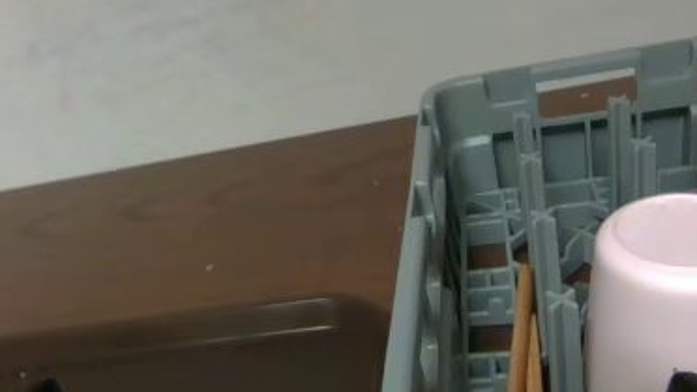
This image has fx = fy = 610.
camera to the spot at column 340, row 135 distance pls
around 24.0 inches
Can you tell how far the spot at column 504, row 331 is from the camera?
around 12.8 inches
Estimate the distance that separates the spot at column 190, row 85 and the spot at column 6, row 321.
around 11.0 inches
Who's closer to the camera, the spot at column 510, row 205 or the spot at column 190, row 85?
the spot at column 510, row 205
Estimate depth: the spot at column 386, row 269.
around 16.0 inches
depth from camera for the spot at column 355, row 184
around 20.4 inches
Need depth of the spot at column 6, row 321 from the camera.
around 18.2 inches
